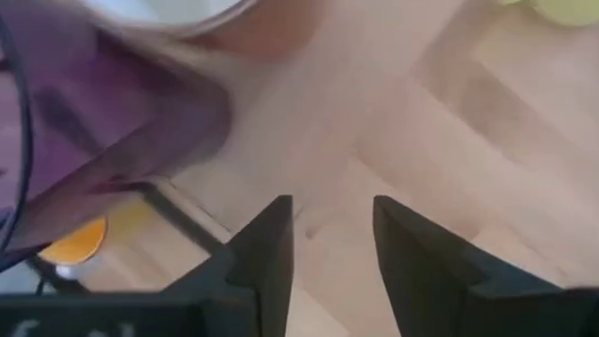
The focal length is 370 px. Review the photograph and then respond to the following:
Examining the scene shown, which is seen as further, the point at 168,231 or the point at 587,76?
the point at 168,231

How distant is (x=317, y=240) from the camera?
381 mm

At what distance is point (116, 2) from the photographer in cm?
10.8

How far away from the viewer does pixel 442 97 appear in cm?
33.9

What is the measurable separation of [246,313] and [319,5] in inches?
7.81

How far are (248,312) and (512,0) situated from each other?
0.372 m

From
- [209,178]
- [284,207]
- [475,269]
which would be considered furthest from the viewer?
[209,178]

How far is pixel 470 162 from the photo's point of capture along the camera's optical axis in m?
0.343

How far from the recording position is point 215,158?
0.762ft

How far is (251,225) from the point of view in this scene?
0.080 m

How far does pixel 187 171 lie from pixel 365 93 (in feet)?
0.403

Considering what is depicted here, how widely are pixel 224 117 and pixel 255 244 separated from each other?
0.165 m

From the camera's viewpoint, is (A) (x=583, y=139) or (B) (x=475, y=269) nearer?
(B) (x=475, y=269)

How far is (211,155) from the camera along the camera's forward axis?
228mm

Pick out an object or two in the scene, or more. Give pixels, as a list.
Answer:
- purple mug (43, 134)

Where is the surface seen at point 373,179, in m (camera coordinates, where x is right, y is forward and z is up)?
(0.073, 0.362, -0.010)

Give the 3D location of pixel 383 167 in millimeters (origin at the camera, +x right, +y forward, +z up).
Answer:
(83, 358, 1)

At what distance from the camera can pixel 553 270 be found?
13.38 inches
